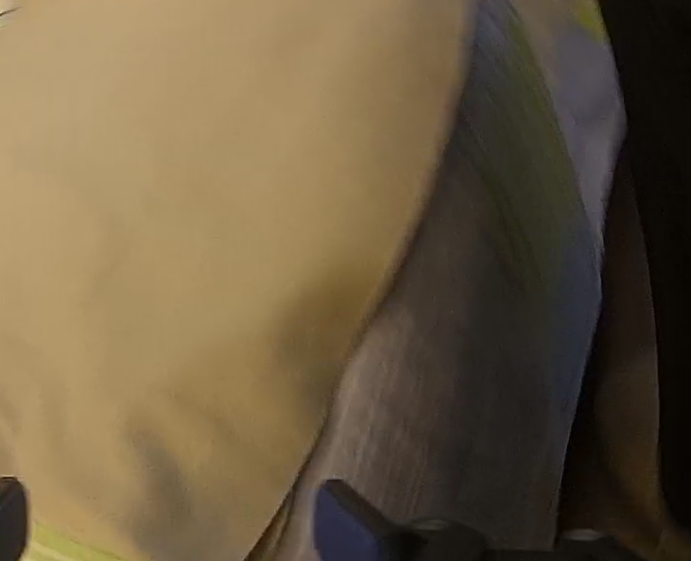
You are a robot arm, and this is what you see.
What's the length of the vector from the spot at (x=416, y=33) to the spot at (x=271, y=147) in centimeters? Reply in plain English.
The distance of the spot at (x=416, y=33) from the spot at (x=271, y=147) is about 8.0 centimeters.
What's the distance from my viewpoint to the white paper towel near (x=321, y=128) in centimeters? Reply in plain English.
I can't spot any white paper towel.
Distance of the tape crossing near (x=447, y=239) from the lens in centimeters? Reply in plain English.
I don't see any tape crossing in this image.
